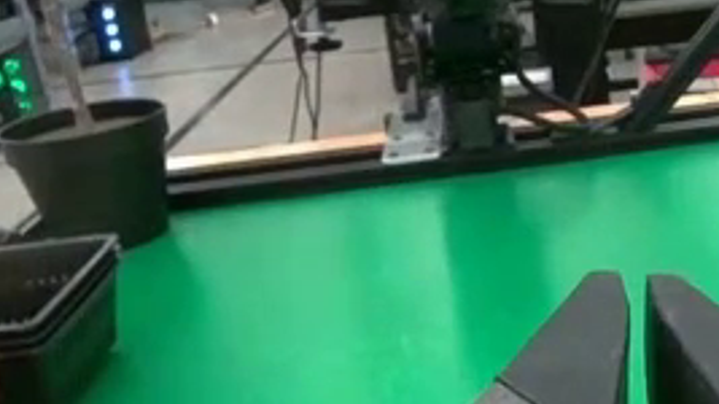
How far is it from the spot at pixel (477, 313) over to the spot at pixel (413, 162)?
A: 47.5 in
B: 11.0 in
C: 22.8 in
D: 98.9 in
B: 11.0 in

So how far away from us is the spot at pixel (502, 267) in this picture?
A: 22.4 in
B: 49.1 in
A: 22.4 in

depth from camera for the spot at pixel (100, 1)
A: 190.2 in
B: 128.1 in
A: 190.2 in

Tell me how far into the scene the spot at pixel (502, 259) sits, measured from the camera.
A: 47.5 in
B: 22.8 in
B: 22.8 in

What's the range from the camera to the spot at pixel (682, 370)?
A: 6.0 in
B: 3.1 in
C: 1.6 in
D: 0.8 in
B: 3.1 in

camera to the spot at pixel (6, 195) distance pls
A: 143.7 in
B: 549.7 in
C: 351.5 in
D: 224.7 in
A: 143.7 in

Tell me the distance from the viewpoint to the spot at pixel (413, 162).
A: 45.3 in
B: 30.5 in
B: 30.5 in

